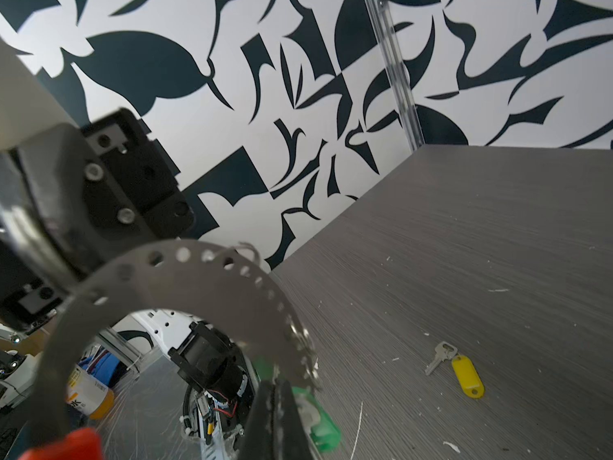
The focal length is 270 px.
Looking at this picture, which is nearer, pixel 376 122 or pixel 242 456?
pixel 242 456

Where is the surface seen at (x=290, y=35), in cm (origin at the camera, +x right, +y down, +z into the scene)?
(-4.6, -44.8, 68.7)

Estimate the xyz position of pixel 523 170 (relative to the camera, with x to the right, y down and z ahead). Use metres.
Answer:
(0.424, -0.110, 0.605)

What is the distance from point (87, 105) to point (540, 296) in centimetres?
84.6

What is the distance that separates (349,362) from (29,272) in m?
0.424

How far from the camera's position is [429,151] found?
2.749 ft

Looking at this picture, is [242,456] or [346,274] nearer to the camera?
[242,456]

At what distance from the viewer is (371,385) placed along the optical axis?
1.316ft

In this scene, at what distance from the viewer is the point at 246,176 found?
2.378 feet

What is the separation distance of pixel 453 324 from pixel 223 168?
0.577 metres

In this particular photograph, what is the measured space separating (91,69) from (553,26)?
2.831 ft

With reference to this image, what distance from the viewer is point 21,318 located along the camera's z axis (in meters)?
0.114

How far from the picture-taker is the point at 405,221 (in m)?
0.643

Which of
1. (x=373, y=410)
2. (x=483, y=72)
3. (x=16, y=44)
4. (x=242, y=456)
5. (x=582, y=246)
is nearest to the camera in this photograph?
(x=242, y=456)

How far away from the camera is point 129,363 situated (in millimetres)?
677

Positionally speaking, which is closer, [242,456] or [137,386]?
[242,456]

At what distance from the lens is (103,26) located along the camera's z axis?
514 mm

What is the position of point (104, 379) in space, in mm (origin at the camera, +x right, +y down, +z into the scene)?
(-541, 374, 662)

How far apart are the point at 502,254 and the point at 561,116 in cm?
32.7

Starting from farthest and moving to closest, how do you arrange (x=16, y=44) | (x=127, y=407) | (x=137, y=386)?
(x=137, y=386) → (x=127, y=407) → (x=16, y=44)

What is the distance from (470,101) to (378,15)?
1.031 ft

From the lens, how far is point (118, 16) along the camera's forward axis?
0.522 metres

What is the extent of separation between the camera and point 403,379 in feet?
1.281
